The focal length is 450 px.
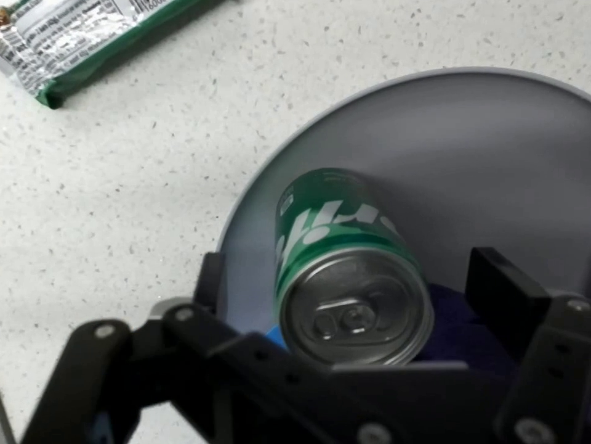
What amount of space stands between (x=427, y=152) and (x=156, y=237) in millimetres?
161

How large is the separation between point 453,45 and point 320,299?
0.154 m

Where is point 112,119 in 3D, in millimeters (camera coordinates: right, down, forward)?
(-99, -55, 237)

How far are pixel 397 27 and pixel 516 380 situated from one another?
191 millimetres

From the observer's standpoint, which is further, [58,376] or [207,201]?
[207,201]

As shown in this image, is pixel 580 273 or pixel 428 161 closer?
pixel 428 161

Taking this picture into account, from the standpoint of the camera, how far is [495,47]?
237 mm

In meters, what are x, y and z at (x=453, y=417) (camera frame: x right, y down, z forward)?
(0.029, 0.037, 0.087)

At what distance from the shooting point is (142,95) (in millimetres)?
234

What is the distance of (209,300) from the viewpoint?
125mm

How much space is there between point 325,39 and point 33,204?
18.7cm

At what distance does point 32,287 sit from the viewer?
10.57 inches

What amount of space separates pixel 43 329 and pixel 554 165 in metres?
0.319

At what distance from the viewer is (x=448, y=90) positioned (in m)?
0.242

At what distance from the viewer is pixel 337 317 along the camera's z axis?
166 millimetres

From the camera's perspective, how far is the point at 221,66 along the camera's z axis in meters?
0.231

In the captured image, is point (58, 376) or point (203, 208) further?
point (203, 208)

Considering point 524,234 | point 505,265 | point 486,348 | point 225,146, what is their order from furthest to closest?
1. point 524,234
2. point 225,146
3. point 486,348
4. point 505,265

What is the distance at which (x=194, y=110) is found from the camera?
238 millimetres

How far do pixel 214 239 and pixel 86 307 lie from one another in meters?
0.095

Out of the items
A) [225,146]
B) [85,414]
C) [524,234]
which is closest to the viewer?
[85,414]

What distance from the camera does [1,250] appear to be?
0.852 feet

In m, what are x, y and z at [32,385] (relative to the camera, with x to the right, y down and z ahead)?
(-0.178, 0.111, 0.293)
